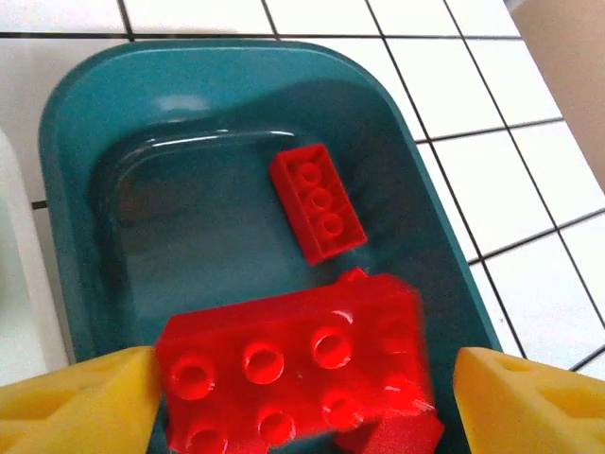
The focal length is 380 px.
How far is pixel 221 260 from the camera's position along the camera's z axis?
20.1cm

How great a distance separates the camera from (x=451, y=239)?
7.18 inches

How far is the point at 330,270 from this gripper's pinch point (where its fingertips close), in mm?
130

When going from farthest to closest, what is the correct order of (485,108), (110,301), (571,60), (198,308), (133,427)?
(571,60)
(485,108)
(198,308)
(110,301)
(133,427)

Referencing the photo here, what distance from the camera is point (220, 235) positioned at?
20.5 cm

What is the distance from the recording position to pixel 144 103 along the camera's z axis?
174 mm

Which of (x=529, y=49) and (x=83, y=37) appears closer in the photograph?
(x=83, y=37)

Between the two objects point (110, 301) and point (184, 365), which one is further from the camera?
point (110, 301)

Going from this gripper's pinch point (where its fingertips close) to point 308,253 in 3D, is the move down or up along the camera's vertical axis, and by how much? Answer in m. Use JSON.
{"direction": "up", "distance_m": 0.020}

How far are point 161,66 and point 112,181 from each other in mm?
63

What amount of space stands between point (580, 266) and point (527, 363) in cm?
30.5

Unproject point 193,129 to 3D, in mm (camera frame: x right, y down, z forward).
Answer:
(-60, -56, 208)

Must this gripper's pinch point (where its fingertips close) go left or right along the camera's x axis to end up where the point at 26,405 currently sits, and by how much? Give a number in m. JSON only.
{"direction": "left", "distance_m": 0.053}

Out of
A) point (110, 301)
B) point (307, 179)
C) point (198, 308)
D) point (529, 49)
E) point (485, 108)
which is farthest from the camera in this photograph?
point (529, 49)

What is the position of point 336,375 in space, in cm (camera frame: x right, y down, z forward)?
(0.9, 3.6, 9.2)

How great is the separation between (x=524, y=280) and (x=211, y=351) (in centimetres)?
27.8

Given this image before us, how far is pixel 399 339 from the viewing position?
0.093 meters

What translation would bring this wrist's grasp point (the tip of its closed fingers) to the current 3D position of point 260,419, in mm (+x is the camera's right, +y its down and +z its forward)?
(-11, 12, -3)

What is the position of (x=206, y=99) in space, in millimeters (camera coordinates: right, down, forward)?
(-49, -67, 193)

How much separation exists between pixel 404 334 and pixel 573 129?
1.538ft

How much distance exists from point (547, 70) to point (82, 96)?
1.656ft

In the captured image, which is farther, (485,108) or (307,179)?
(485,108)

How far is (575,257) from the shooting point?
1.043 feet

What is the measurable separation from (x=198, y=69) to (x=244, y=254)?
0.316ft

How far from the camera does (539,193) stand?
32.8 cm

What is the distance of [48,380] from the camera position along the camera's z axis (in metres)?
0.073

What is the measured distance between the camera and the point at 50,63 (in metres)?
0.204
